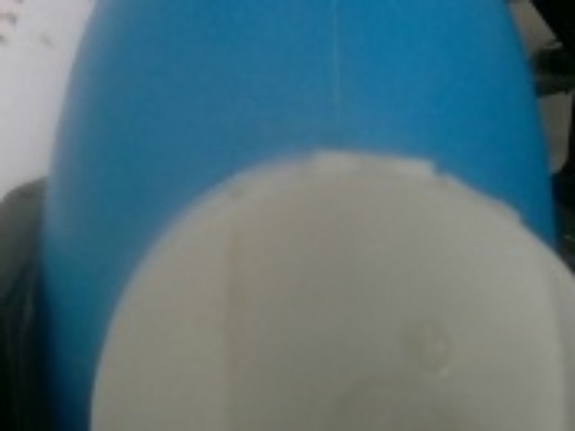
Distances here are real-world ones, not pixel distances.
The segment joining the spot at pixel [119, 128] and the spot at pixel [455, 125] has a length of 0.033 m.
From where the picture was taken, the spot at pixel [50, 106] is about 0.347 m away.
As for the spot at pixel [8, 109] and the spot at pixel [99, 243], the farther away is the spot at pixel [8, 109].
